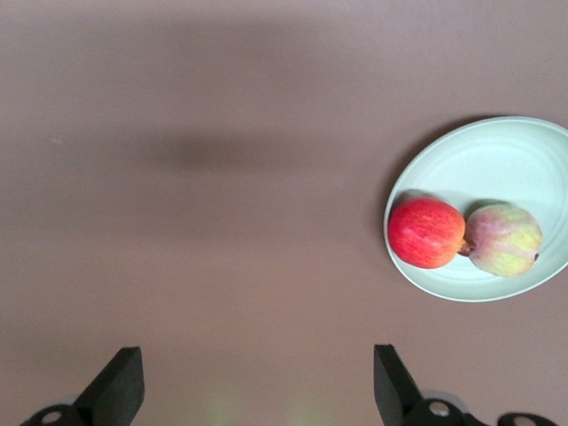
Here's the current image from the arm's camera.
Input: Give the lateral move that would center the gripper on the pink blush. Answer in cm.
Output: right 23 centimeters
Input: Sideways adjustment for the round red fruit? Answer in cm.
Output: right 16 centimeters
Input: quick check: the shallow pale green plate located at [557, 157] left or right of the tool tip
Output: right
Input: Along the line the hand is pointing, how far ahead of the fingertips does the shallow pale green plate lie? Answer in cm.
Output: 26 centimeters
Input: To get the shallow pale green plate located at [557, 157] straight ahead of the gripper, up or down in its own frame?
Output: up
